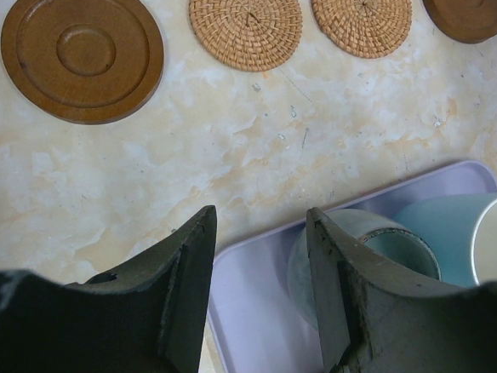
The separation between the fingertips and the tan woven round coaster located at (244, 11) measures 204 millimetres.
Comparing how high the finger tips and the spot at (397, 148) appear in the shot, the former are lower.
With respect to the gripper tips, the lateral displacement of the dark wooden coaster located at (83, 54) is 134 millimetres to the left.
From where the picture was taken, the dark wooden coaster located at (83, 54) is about 246 millimetres away.
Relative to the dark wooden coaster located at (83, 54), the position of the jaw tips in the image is lower.
